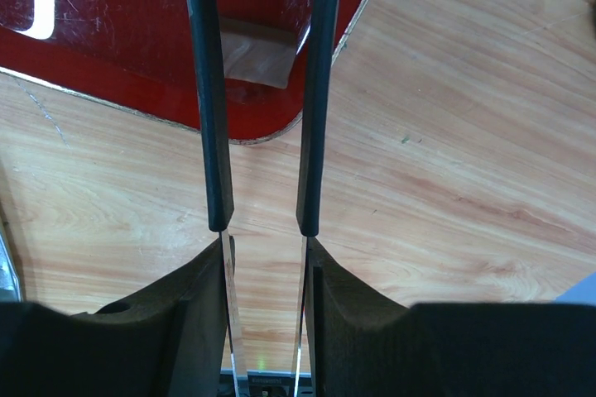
In the camera image, which side of the glossy red tray located at (112, 53) is the hand on: right or left?
A: left B: right
B
Would the gripper's fingertips pass the glossy red tray located at (112, 53) on a forward move of 3 cm?
A: Yes B: No
B
